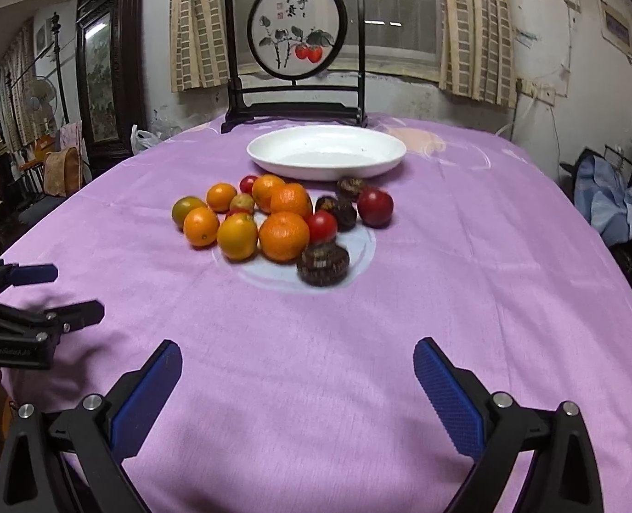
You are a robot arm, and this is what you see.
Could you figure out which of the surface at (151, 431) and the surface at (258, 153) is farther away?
The surface at (258, 153), I'd say.
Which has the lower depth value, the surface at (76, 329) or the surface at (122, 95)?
The surface at (76, 329) is nearer.
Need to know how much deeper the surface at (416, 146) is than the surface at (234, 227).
The surface at (416, 146) is 289 mm farther back.
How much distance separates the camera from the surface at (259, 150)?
That's 448 mm.
